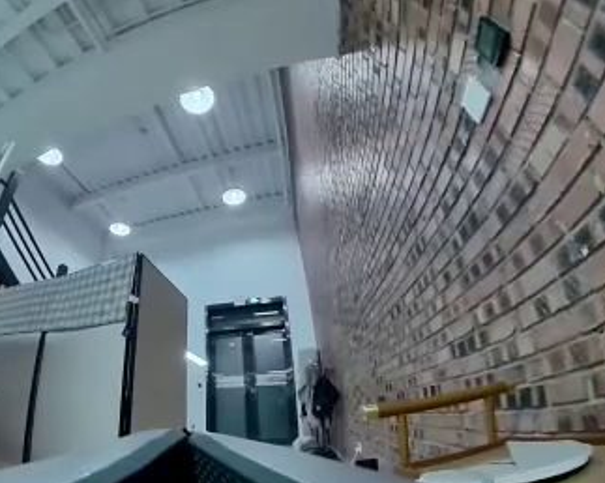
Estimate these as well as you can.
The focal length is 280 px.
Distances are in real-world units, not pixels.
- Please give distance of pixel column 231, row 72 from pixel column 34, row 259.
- Best guess: 4.15 m.
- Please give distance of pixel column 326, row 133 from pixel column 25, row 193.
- Best guess: 5.66 m.
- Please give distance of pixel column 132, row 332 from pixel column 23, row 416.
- Best guess: 1.12 m.
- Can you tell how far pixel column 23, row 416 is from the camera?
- Depth: 1.03 m.
